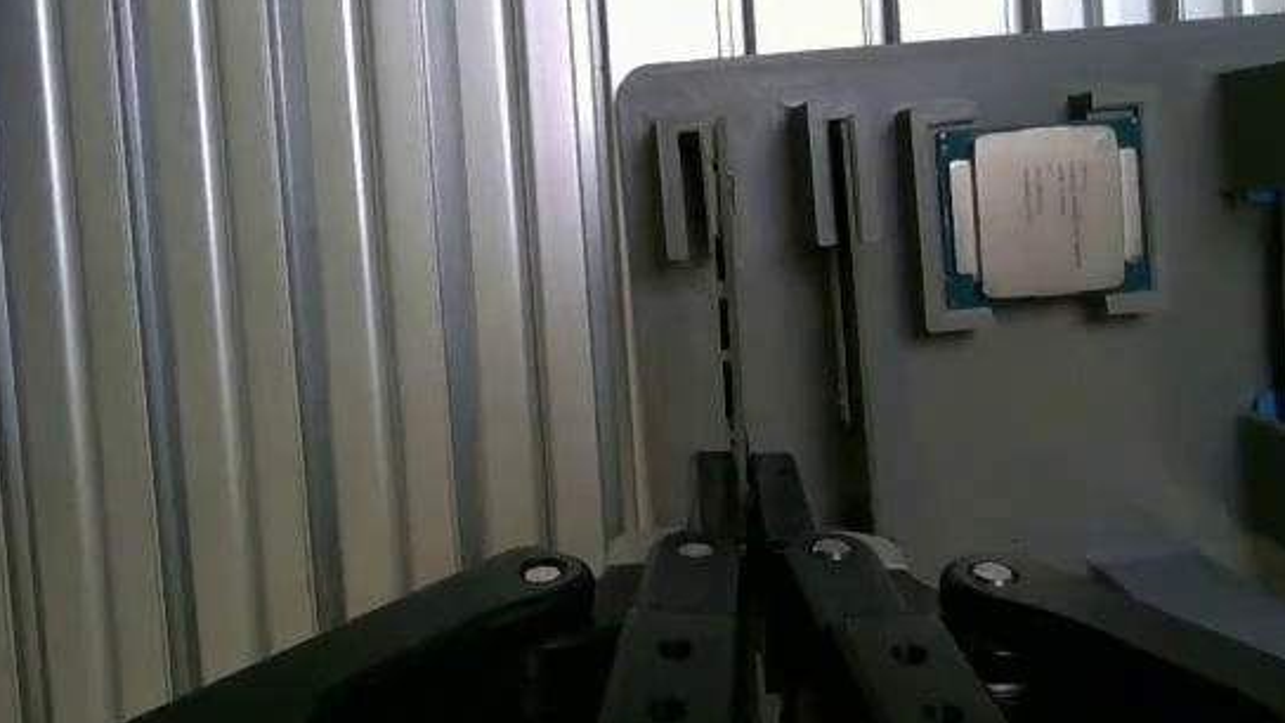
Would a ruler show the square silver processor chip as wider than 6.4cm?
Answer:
no
